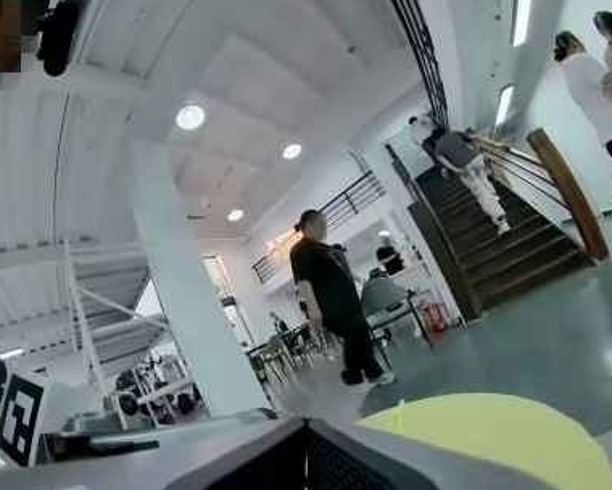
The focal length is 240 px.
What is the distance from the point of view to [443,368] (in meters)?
1.419

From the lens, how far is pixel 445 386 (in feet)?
3.909

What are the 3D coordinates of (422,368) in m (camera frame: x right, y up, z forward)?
(0.915, -0.923, 1.610)

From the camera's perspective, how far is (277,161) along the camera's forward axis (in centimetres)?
778.3

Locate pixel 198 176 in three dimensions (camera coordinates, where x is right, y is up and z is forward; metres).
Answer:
(-2.988, 2.001, 6.689)

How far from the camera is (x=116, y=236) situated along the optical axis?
219.7 centimetres

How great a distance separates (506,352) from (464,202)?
3.119 m

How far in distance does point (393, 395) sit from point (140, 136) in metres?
2.570

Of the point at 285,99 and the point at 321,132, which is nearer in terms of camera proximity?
the point at 285,99

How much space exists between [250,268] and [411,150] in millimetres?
6023

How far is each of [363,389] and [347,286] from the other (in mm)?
914

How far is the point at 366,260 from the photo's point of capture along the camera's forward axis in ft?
23.681

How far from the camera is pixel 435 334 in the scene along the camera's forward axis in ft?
7.120

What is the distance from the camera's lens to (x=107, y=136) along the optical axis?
61.67 inches

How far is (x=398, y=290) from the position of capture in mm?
2019

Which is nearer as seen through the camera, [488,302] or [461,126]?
[488,302]

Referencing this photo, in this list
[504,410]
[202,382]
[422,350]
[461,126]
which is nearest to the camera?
[504,410]

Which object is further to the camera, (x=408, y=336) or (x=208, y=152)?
(x=208, y=152)

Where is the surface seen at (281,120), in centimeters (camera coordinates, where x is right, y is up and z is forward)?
(-67.2, 341.1, 652.5)

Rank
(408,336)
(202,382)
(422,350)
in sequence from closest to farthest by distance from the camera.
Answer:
(202,382), (422,350), (408,336)

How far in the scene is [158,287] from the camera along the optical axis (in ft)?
4.171

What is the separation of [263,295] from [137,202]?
20.426 ft

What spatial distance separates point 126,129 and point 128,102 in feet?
0.711
